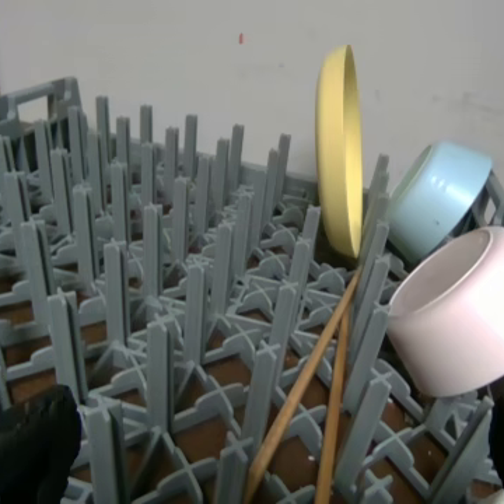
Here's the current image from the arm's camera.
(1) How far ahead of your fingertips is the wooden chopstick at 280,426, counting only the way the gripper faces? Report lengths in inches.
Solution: 4.3 in
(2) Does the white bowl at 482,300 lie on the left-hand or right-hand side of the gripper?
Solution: right
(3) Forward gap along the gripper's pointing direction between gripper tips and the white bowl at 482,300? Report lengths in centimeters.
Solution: 13.5 cm
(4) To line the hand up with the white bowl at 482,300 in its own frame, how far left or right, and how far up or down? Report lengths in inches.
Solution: right: 4.3 in / down: 2.2 in
